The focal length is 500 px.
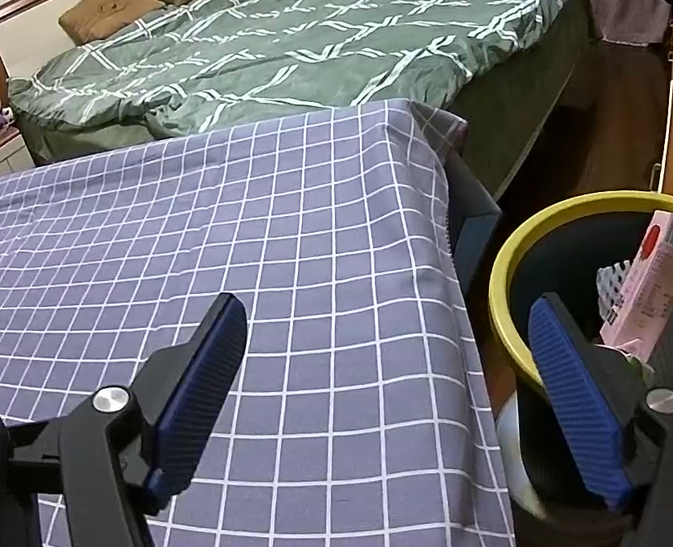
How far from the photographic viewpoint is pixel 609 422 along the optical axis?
0.072 metres

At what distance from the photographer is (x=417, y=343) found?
0.868 feet

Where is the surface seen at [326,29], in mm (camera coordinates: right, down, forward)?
(-42, -756, 1408)

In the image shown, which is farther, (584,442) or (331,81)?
(331,81)

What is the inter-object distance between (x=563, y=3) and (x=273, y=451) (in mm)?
1771

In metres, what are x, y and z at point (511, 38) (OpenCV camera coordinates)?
(0.445, -0.590, 1.095)

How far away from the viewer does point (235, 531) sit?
20.7cm

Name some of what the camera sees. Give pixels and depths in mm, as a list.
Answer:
- pink carton (661, 275): 324 mm

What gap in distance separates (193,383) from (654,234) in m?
0.379

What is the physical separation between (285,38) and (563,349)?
1543 millimetres

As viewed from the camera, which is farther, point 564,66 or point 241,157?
point 564,66

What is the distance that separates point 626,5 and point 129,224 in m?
2.796

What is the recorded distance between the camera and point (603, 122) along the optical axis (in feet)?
5.892

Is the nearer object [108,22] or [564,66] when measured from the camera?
[564,66]

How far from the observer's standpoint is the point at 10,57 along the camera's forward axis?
71.62 inches

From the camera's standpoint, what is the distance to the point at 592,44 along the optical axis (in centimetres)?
177.9

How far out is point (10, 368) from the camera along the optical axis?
0.318 m

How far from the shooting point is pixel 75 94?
155.6 cm
